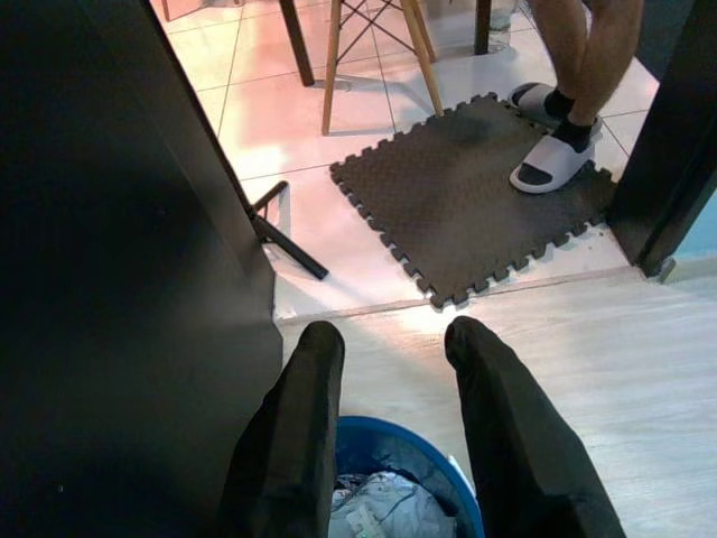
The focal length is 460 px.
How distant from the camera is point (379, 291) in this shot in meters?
0.943

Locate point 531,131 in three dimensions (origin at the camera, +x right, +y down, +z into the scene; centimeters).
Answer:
(43.0, -34.3, 115.9)

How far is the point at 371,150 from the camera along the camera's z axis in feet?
3.931

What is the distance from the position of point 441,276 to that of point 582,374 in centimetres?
31.3

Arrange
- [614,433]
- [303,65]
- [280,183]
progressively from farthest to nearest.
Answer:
1. [303,65]
2. [280,183]
3. [614,433]

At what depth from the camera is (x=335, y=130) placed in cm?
128.7

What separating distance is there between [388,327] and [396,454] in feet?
1.066

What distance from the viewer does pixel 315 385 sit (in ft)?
0.249

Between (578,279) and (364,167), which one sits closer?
(578,279)

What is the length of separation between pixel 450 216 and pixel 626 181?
1.148 ft

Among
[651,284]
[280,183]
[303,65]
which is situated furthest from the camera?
[303,65]

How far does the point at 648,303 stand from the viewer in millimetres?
857

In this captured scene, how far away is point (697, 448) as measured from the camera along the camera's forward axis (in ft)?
2.295

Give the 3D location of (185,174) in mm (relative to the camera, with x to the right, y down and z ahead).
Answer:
(-236, -122, 605)

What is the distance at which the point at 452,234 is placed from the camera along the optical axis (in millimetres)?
996

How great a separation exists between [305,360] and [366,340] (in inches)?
31.85

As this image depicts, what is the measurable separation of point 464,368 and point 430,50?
1516mm

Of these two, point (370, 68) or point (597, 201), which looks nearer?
point (597, 201)

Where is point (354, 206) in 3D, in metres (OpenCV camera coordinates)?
(-0.020, -0.142, 1.095)

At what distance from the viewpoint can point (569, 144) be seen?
1.008 meters

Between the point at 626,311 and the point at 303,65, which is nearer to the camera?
the point at 626,311

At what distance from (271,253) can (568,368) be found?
2.126 ft

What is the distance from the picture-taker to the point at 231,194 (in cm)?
78.7
